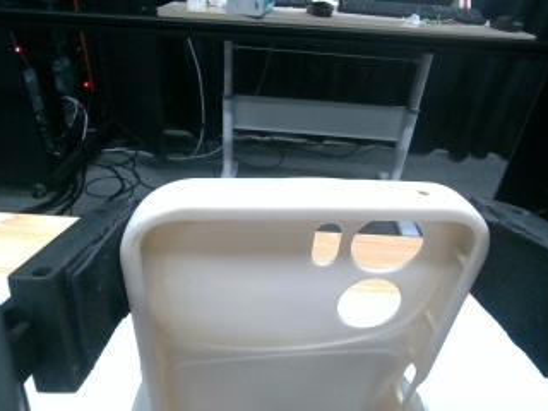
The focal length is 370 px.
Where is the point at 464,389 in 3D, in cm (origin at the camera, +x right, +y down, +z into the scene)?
(11.8, 11.4, 22.8)

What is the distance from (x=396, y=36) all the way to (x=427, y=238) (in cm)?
90.9

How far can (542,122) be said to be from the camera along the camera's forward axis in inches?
39.30

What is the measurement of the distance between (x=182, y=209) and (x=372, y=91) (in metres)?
1.727

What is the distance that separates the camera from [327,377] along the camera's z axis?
11.5cm

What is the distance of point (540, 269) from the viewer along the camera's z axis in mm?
76

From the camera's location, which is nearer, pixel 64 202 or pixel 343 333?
pixel 343 333

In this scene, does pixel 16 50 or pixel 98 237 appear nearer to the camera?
pixel 98 237

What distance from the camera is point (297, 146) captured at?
204.0 cm

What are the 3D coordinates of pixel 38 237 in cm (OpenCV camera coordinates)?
(-22.3, 3.0, 34.8)

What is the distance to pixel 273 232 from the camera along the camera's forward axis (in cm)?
8.2

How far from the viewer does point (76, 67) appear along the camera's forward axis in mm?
1710

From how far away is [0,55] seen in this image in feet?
3.897

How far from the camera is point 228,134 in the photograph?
5.126 feet

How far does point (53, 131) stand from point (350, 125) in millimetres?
1295

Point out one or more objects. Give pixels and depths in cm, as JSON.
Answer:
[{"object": "cream phone case", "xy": [252, 290], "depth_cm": 8.9}]

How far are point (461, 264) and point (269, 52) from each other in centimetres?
164.5
